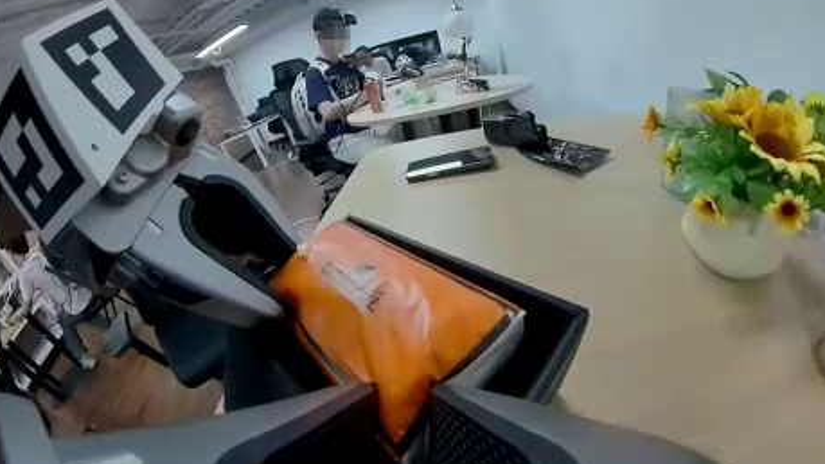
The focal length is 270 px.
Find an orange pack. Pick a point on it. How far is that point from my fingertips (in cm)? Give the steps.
Where the fingertips would meet: at (390, 380), depth ≈ 10.7 cm
Orange pack: at (381, 317), depth ≈ 12.7 cm
Ahead = object depth − fingertip depth = 12.7 − 10.7 = 2.0 cm
Right of the fingertips ≈ -0.5 cm
Down from the fingertips ≈ -2.2 cm
Distance = √(ahead² + right² + down²) = √(2.0² + (-0.5)² + (-2.2)²) = 3.0 cm
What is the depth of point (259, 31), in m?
3.591
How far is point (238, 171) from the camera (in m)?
0.168
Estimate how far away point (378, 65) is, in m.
2.992
